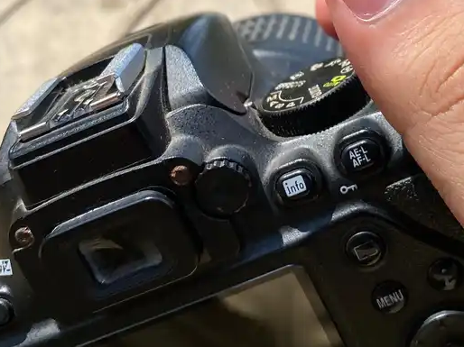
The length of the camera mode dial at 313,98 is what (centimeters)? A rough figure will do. 2 centimeters
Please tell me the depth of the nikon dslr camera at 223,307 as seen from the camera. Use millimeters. 267 millimeters
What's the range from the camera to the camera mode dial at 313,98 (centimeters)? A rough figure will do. 27 centimeters
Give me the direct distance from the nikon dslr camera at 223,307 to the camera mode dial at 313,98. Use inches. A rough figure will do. 2 inches
